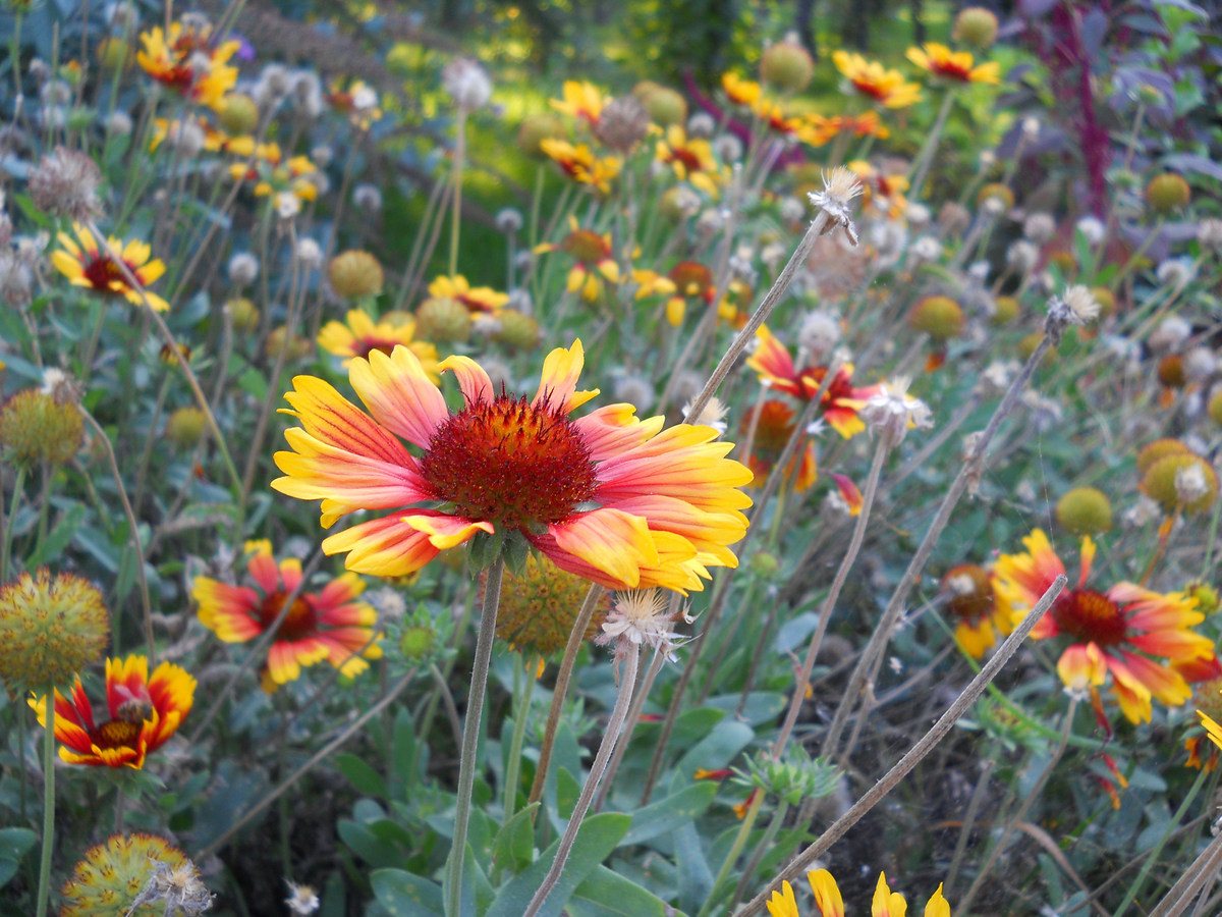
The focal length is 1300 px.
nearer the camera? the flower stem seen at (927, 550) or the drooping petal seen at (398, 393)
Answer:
drooping petal
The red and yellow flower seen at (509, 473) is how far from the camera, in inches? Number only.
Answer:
7.7
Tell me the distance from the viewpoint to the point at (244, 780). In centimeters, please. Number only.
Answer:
31.4
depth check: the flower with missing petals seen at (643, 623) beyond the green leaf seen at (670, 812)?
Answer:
nope
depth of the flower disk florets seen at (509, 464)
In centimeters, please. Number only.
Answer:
19.5
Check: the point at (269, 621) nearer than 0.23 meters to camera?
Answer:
nope
